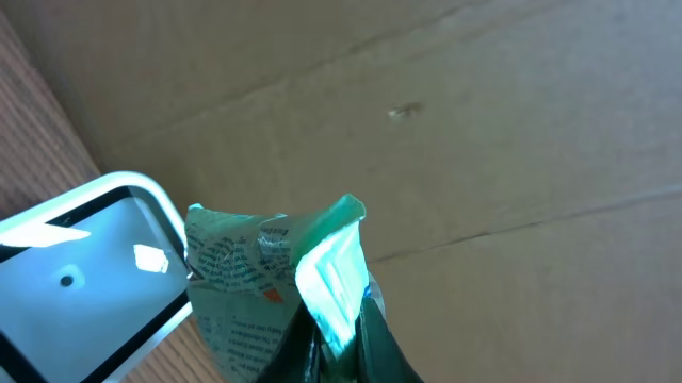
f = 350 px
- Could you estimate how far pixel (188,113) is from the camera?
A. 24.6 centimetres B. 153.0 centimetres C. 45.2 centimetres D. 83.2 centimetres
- A
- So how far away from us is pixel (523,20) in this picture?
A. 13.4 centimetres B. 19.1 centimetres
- B
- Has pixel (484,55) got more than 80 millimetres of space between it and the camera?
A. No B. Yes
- B
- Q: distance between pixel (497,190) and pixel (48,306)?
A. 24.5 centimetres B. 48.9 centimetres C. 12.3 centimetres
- A
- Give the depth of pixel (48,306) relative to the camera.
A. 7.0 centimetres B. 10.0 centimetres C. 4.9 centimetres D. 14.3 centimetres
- D
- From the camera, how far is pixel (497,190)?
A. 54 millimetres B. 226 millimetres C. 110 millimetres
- B
